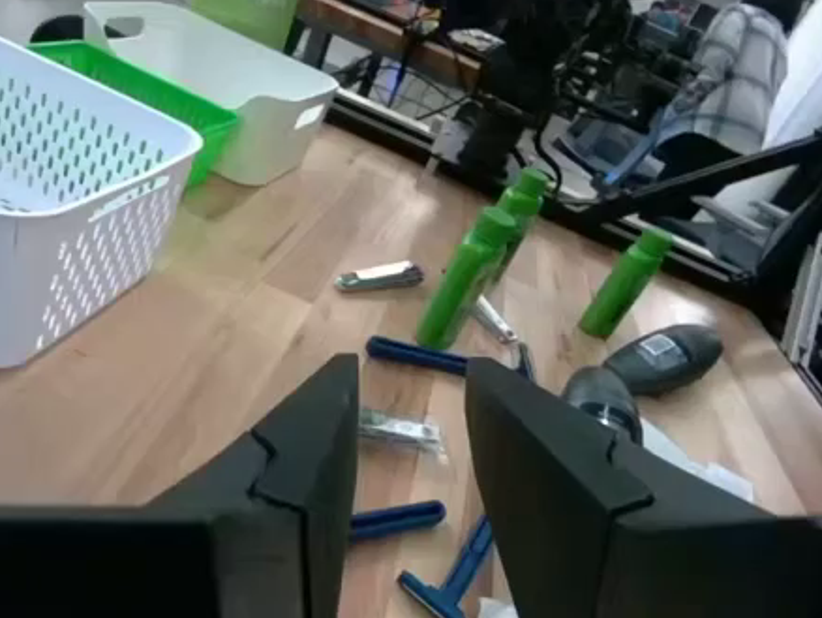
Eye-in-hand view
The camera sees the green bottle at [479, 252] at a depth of 365 mm.
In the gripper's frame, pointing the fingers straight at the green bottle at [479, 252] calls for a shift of 60 mm right and 50 mm down.
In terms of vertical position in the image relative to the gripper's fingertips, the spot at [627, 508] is further down.
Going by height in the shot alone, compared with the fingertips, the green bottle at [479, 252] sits higher.
